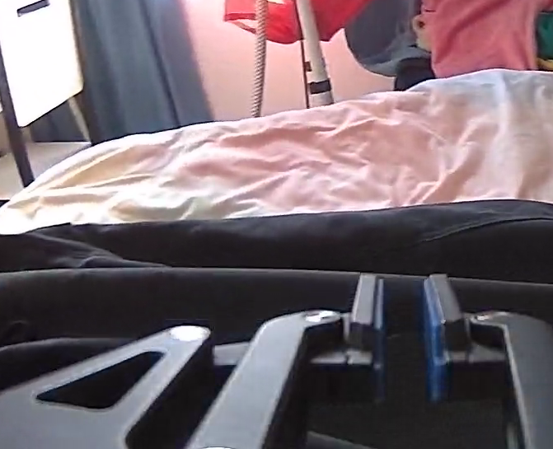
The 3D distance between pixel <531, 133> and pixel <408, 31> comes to 117 cm.
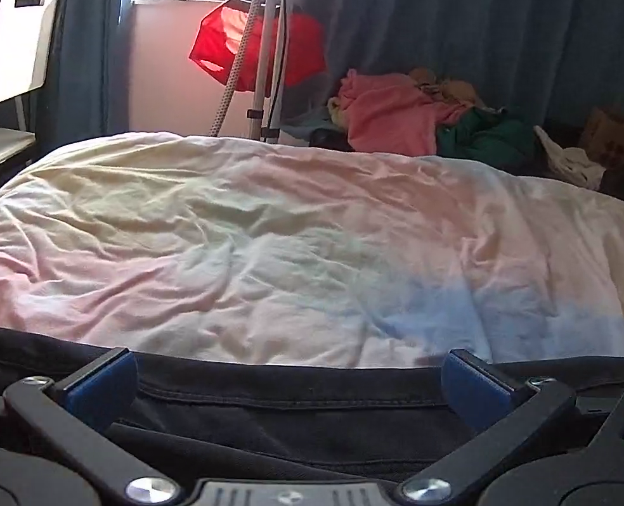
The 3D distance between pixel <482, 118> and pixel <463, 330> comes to 123 cm.
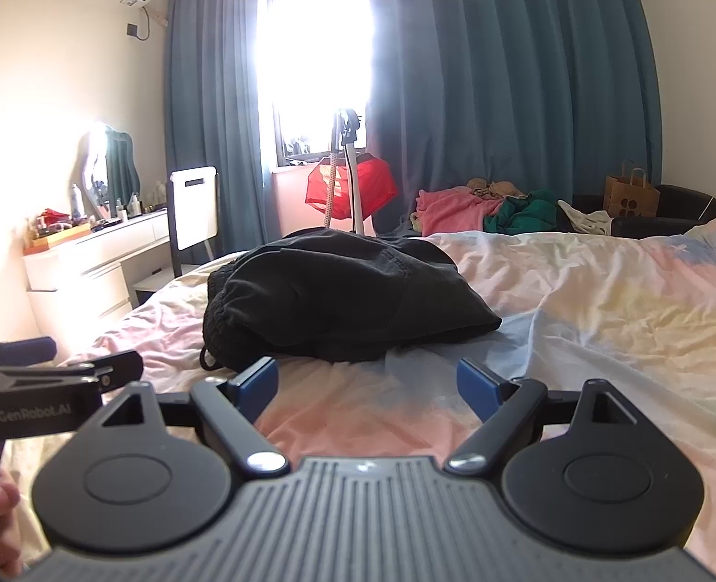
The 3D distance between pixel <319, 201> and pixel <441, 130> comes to 77 cm.
